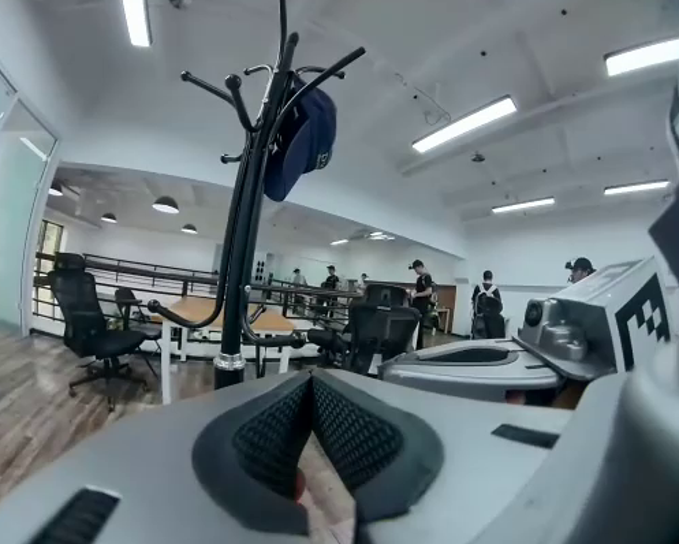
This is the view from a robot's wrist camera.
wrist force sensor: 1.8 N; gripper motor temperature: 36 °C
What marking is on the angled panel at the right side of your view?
It has a black-and-white blocky square pattern, like a visual marker.
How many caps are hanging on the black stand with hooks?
One.
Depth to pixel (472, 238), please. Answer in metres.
Looks like 5.20 m.
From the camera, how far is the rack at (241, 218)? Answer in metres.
The rack at (241, 218) sits about 0.30 m away.
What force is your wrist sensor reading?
1.8 N.
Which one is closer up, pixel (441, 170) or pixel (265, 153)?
pixel (265, 153)
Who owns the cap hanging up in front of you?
I can't tell from the photo.
